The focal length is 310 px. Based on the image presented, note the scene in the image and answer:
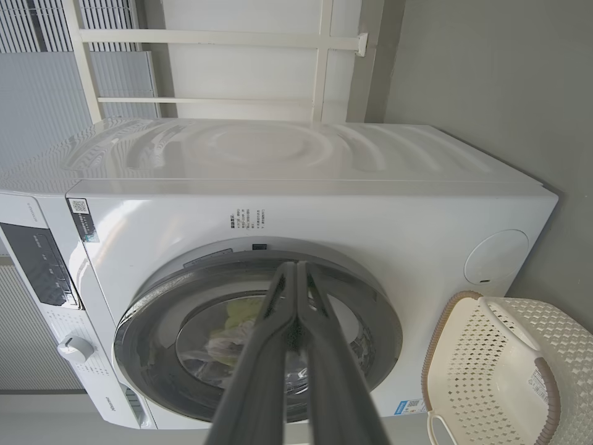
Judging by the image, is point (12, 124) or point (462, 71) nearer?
point (462, 71)

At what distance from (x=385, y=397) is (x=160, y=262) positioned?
54.4 cm

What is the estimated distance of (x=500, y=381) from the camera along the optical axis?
548 mm

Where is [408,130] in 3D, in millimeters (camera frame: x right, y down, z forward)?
(248, -201, 669)

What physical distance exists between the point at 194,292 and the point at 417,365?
1.522 feet

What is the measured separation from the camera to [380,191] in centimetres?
39.9

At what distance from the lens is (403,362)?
582 mm

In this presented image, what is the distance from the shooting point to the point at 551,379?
31.1cm

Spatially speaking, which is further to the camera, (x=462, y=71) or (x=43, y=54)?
(x=43, y=54)

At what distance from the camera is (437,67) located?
73.7 centimetres

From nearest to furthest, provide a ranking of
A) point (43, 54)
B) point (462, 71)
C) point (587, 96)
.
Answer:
point (587, 96)
point (462, 71)
point (43, 54)

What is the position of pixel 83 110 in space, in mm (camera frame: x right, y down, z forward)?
(-763, -401, 1033)

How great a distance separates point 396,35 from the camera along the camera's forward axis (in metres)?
0.902

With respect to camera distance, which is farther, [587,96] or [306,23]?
[306,23]

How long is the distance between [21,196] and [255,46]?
0.882 meters

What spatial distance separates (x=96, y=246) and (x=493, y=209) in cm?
53.5

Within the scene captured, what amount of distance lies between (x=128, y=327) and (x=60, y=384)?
2006 mm

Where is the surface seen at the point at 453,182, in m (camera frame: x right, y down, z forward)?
(0.224, -0.057, 0.434)

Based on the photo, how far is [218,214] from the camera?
1.236 ft

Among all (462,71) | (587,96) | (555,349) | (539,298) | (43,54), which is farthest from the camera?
(43,54)

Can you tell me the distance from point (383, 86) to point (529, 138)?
0.569 m

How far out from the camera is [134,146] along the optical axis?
48.1cm

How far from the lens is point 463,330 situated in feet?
1.721
